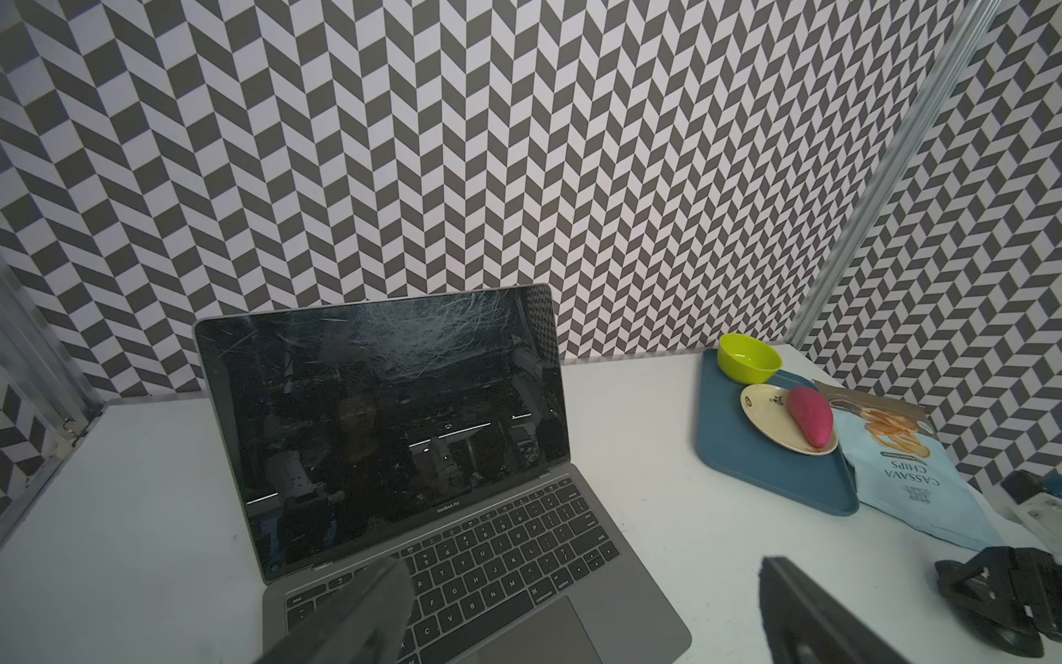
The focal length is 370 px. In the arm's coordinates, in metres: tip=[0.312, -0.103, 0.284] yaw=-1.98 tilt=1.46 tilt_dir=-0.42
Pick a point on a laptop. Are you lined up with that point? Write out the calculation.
Laptop: at (403, 436)
Spot straight below the gripper: below the image
Gap right in the image: about -0.110 m
Gap up in the image: about 0.202 m
Image right, in the arm's axes = (cos(yaw), sin(yaw)) = (cos(-1.98), sin(-1.98)) = (-0.398, -0.917)
Image up, in the arm's axes = (-sin(yaw), cos(yaw)) = (0.917, -0.398)
Move = gap right * image right + gap up * image up = -0.110 * (-0.398, -0.917) + 0.202 * (0.917, -0.398) = (0.229, 0.020) m
New position = tip + move = (0.312, -0.103) + (0.229, 0.020) = (0.541, -0.083) m
Length of the move = sqrt(0.229^2 + 0.020^2) = 0.230 m
Lined up (within 0.02 m)? 0.230 >= 0.02, so no
